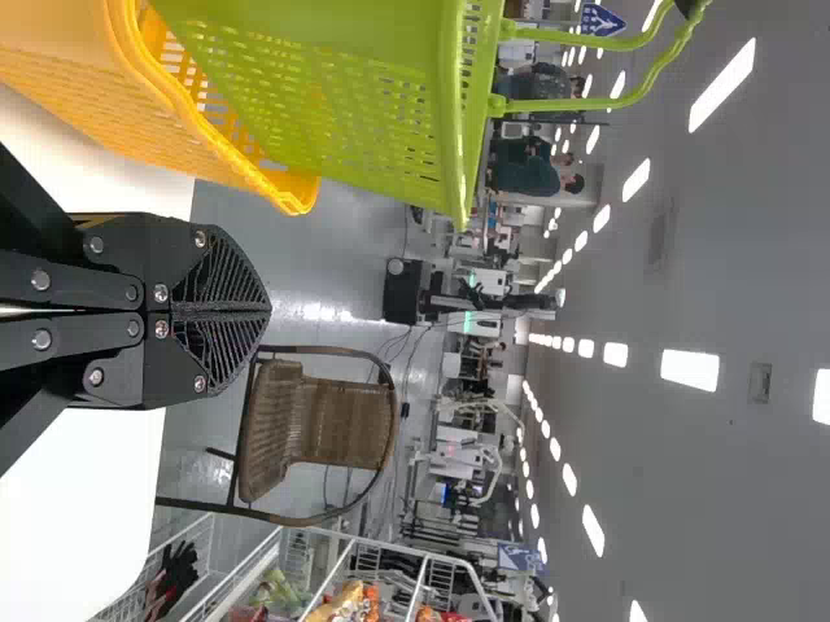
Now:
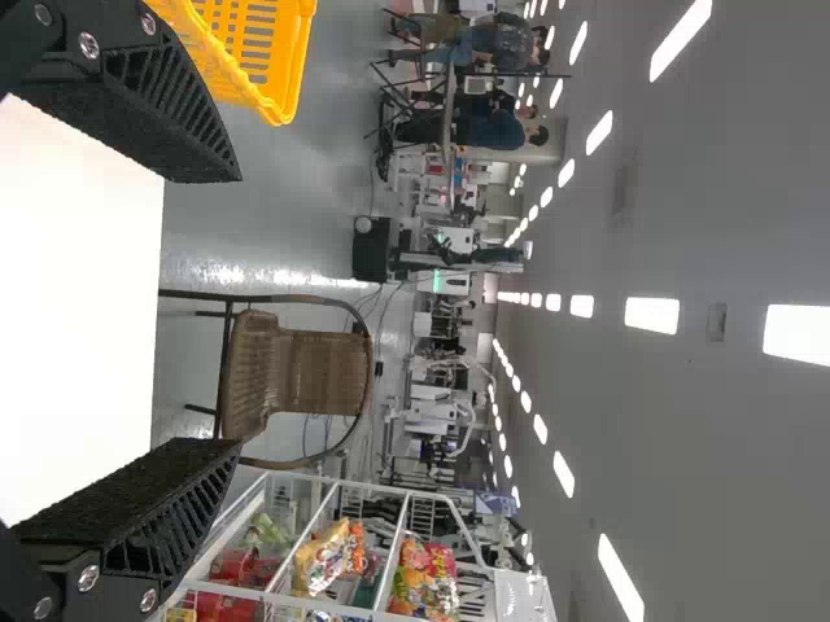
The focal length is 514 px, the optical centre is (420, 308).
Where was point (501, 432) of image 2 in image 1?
[528, 478]
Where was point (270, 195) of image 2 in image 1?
[304, 238]
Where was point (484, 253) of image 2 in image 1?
[515, 299]
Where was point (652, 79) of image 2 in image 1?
[692, 130]
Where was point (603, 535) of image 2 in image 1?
[635, 603]
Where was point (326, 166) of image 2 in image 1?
[358, 207]
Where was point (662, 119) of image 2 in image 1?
[701, 170]
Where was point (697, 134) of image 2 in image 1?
[738, 186]
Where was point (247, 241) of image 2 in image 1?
[278, 284]
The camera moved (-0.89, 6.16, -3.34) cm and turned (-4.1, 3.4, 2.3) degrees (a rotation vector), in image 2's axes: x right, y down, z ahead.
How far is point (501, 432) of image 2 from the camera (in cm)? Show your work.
Same point in image 1: (528, 478)
Lens distortion: small
Corrected for the turn = (528, 478) rotated by (4.1, -3.4, -2.3) degrees = (500, 433)
Parallax in x = 500 − 501 = -1 px, too small to triangulate
Estimated depth ≈ 942.9 cm
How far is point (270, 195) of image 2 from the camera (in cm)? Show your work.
Same point in image 1: (304, 238)
Lens distortion: small
Corrected for the turn = (304, 238) rotated by (4.1, -3.4, -2.3) degrees = (266, 204)
Parallax in y = 204 − 195 = 9 px, too small to triangulate
Estimated depth ≈ 267.9 cm
